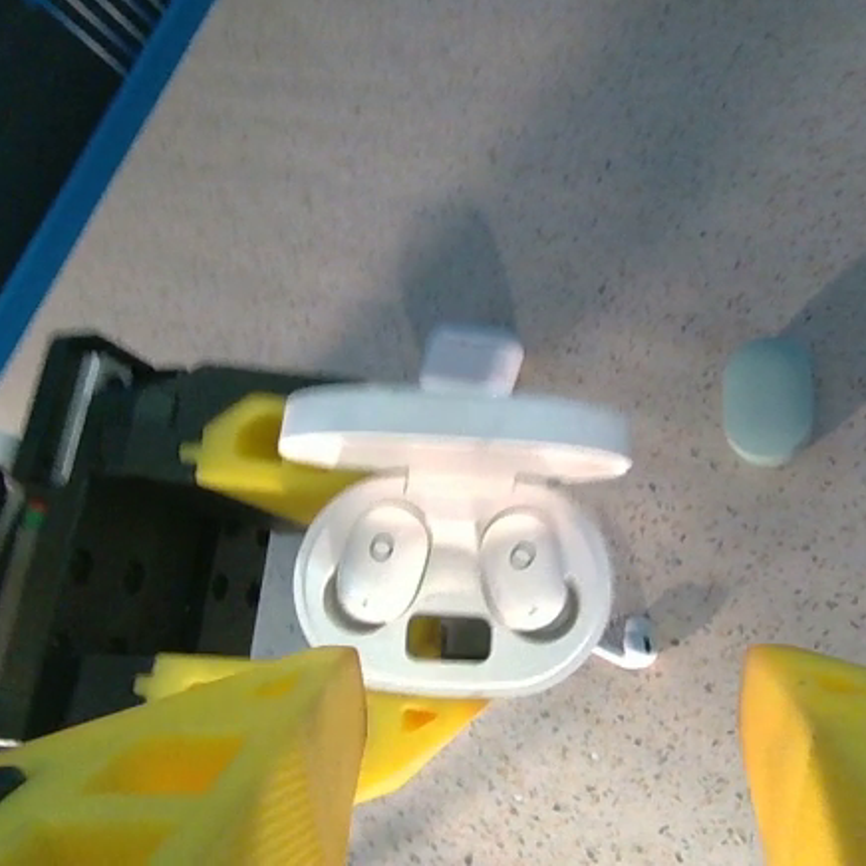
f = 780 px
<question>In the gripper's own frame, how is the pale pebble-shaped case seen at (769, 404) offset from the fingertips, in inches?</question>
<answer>Right by 4.0 inches, down by 3.4 inches, forward by 9.8 inches.</answer>
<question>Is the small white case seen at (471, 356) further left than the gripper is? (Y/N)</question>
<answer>Y.</answer>
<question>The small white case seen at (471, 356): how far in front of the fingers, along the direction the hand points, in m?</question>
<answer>~0.324 metres.</answer>
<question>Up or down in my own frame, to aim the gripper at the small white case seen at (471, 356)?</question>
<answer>Down.</answer>
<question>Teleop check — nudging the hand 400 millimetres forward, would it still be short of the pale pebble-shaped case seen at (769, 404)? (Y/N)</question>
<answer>N.</answer>
